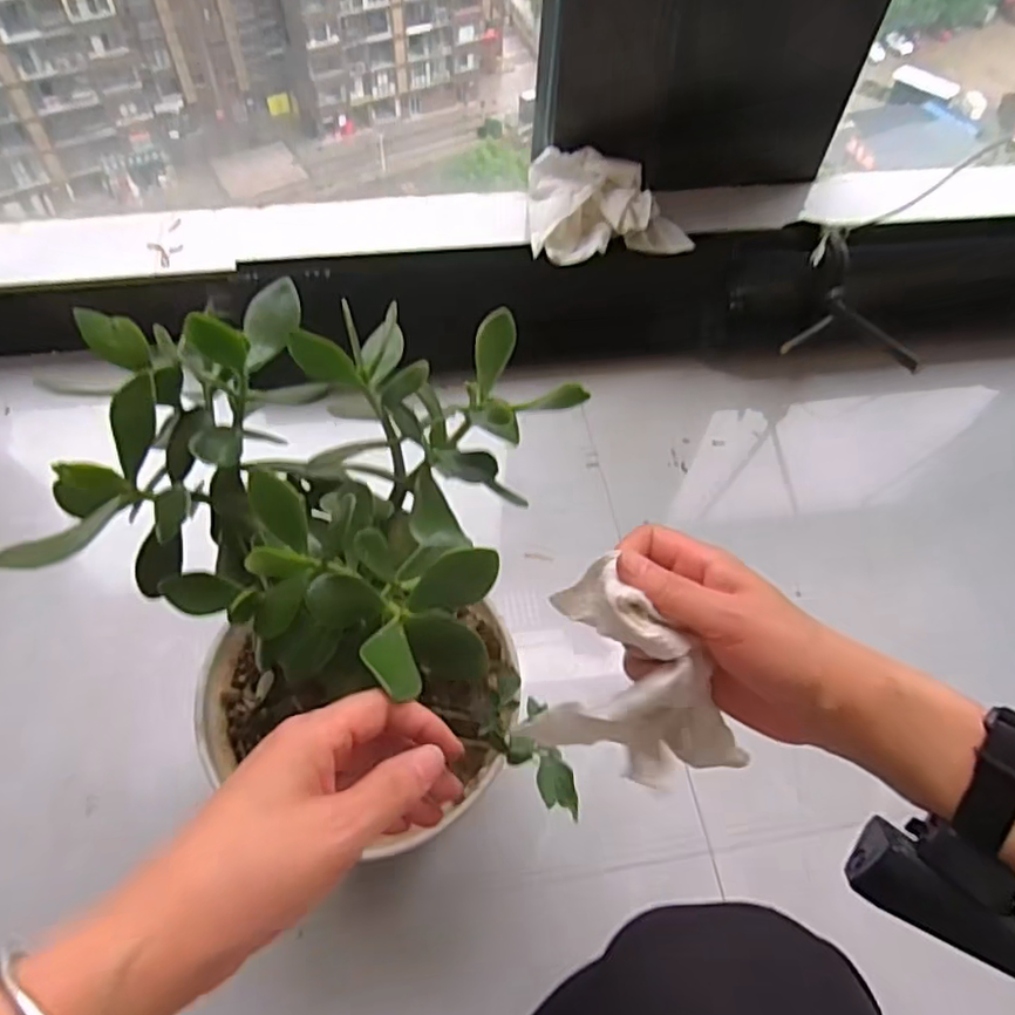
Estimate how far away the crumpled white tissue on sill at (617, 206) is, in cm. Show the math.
Opposite edges: (529, 242), (693, 242)
True size: about 21.5 cm
Size in the image = 693 - 529 = 164 px
Focal length: about 720 px
Depth = focal length * true size / size in the image = 720 * 21.5 / 164 = 94.4 cm
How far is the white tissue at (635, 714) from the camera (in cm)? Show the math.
Opposite edges: (552, 597), (747, 762)
True size: about 13.2 cm
Size in the image = sqrt((747 - 552)^2 + (762 - 597)^2) = 255 px
Depth = focal length * true size / size in the image = 720 * 13.2 / 255 = 37.3 cm
